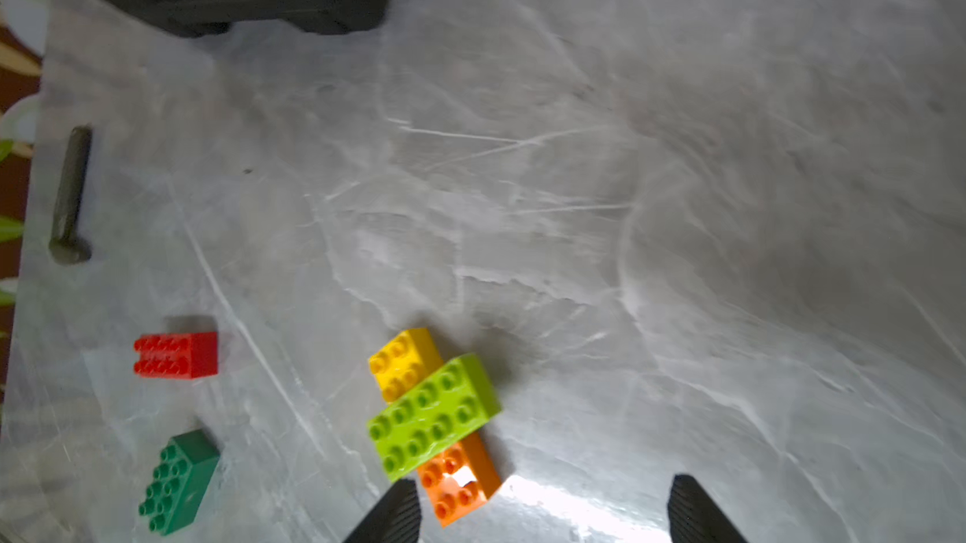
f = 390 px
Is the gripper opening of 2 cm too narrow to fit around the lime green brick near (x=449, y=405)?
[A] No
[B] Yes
B
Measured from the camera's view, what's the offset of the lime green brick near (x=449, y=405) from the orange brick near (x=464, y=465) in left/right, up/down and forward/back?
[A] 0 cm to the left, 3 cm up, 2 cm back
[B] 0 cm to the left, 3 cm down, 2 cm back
A
